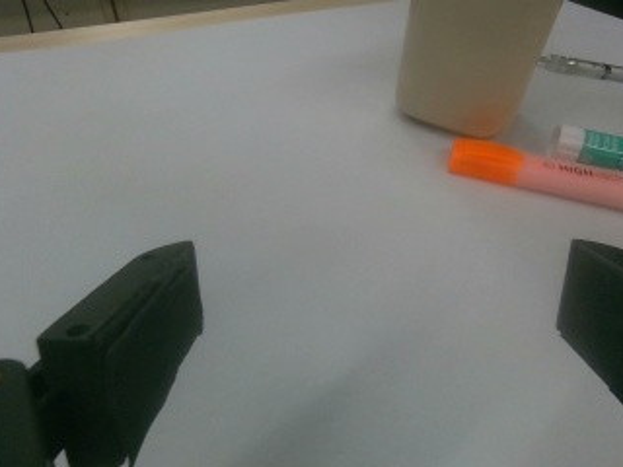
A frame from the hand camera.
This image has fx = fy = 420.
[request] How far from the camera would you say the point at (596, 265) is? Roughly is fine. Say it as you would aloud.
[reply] eight centimetres
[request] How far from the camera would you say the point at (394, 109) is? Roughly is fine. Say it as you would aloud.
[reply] thirty centimetres
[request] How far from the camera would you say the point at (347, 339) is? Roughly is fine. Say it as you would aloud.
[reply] seventeen centimetres
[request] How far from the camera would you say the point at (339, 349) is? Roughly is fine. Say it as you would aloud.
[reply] seventeen centimetres
